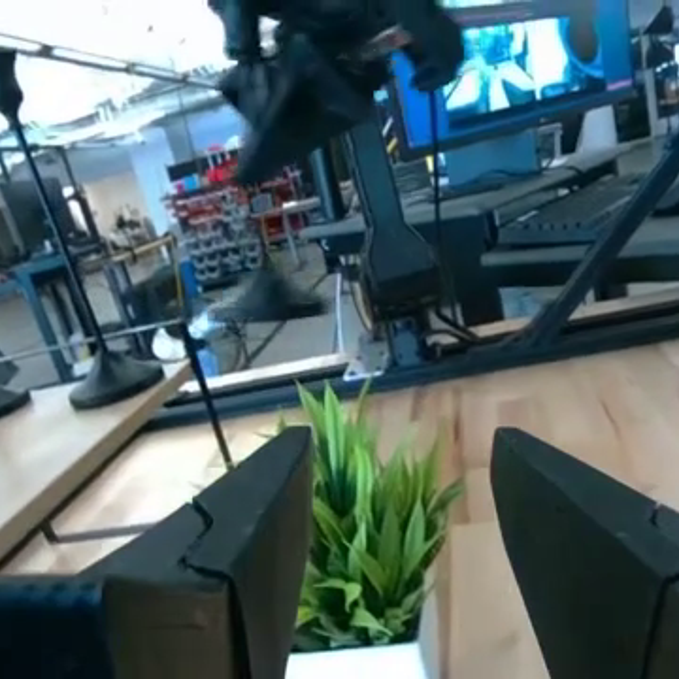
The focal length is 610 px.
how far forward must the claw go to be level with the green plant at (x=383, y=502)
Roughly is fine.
about 13 cm
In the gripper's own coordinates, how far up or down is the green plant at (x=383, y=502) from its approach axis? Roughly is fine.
down: 10 cm
